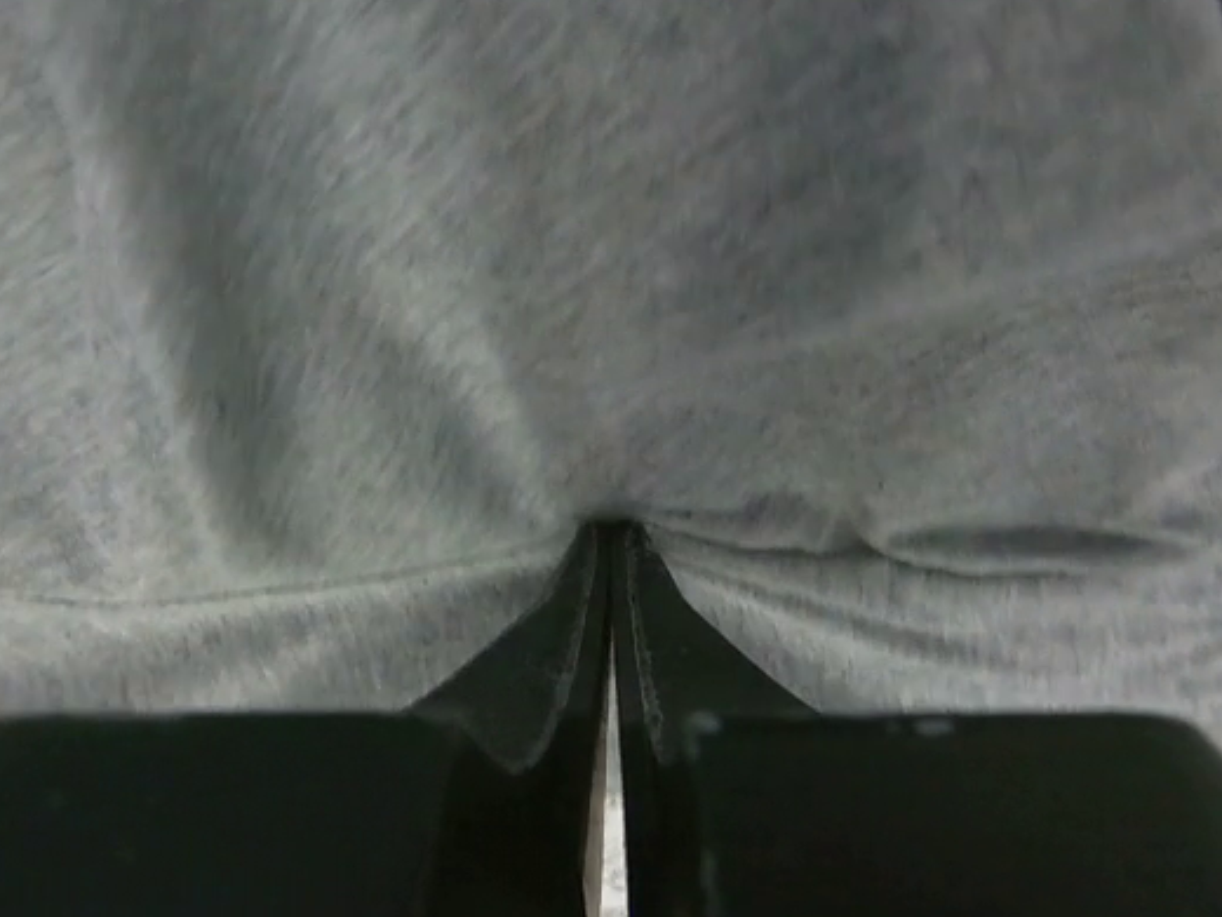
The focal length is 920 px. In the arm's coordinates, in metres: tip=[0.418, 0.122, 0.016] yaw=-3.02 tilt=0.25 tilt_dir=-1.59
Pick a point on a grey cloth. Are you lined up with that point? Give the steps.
Grey cloth: pixel (367, 222)
Spot straight below the gripper: (608, 546)
Error right in the image: about -0.028 m
Error up in the image: about 0.058 m
Image right, in the arm's axes = (cos(yaw), sin(yaw)) = (cos(-3.02), sin(-3.02)) = (-0.993, -0.121)
Image up, in the arm's axes = (-sin(yaw), cos(yaw)) = (0.121, -0.993)
Move = error right * image right + error up * image up = -0.028 * (-0.993, -0.121) + 0.058 * (0.121, -0.993) = (0.035, -0.054) m
Goal = tip + move = (0.418, 0.122) + (0.035, -0.054) = (0.453, 0.068) m
Distance to move = sqrt(0.035^2 + (-0.054)^2) = 0.064 m
Lined up (within 0.02 m)? 0.064 >= 0.02, so no
